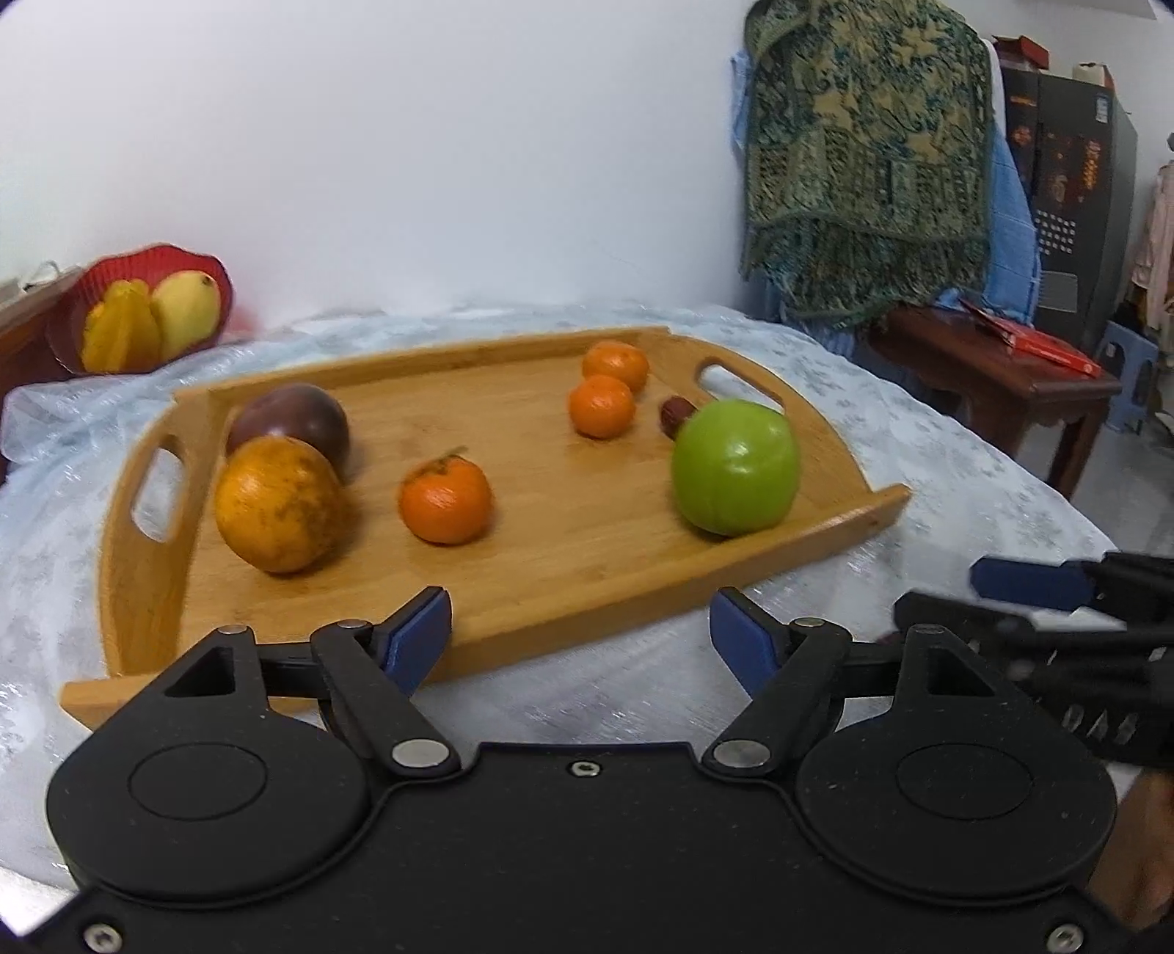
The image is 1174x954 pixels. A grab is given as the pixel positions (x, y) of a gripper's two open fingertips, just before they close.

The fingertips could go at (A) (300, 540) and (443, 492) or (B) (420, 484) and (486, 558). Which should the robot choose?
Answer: B

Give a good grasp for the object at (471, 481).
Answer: [[372, 542], [516, 495]]

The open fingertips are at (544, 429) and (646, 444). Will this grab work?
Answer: No

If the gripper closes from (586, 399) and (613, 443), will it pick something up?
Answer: Yes

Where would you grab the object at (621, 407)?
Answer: [[546, 402], [655, 434]]

